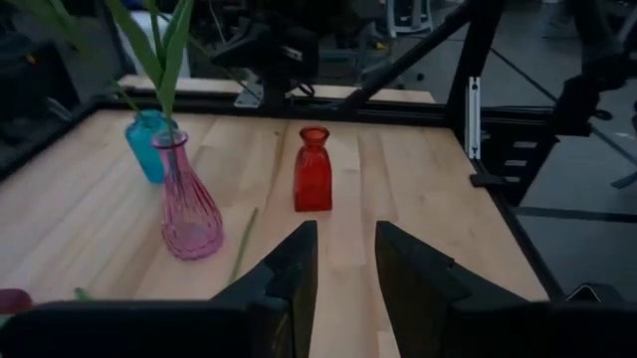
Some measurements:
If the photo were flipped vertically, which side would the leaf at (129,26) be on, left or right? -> left
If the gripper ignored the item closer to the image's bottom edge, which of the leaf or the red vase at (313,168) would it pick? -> the leaf
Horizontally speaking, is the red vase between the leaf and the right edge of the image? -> yes
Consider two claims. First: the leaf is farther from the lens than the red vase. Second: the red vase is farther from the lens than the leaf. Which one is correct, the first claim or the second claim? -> the second claim
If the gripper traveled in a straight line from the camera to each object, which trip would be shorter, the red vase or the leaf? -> the leaf
